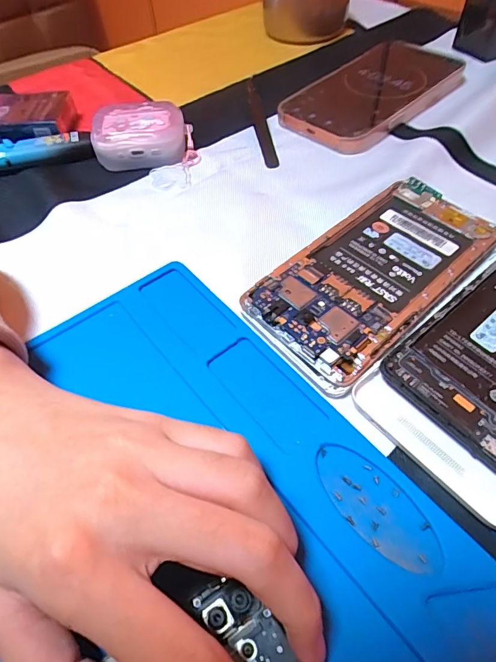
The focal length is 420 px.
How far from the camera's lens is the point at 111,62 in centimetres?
45.1

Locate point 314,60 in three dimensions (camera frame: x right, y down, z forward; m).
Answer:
(0.068, -0.277, 0.428)

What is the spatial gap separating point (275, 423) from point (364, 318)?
64 millimetres

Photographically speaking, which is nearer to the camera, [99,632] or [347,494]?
[99,632]

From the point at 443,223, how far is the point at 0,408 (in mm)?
237

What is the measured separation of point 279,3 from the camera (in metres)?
0.423

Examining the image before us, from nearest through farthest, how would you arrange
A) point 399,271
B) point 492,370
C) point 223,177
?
point 492,370 → point 399,271 → point 223,177

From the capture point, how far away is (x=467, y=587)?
14.2 cm

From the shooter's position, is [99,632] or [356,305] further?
[356,305]

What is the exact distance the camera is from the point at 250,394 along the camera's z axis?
0.627ft

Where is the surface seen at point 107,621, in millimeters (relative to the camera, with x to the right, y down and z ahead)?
(-35, 72, 103)

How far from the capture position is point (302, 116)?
32.3cm

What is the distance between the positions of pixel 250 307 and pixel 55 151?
0.214m

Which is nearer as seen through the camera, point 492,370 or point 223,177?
point 492,370

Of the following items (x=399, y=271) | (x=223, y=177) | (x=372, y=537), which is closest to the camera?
(x=372, y=537)

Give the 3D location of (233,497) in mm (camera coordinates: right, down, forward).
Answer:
(-4, 49, 123)

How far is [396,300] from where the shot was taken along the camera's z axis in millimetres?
208

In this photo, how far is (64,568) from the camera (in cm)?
10.6

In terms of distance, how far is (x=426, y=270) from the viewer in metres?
0.220

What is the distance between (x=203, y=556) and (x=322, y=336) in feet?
0.358

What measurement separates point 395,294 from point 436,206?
7.6 centimetres

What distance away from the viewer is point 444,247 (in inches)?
8.97

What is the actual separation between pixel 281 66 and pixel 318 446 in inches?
15.21
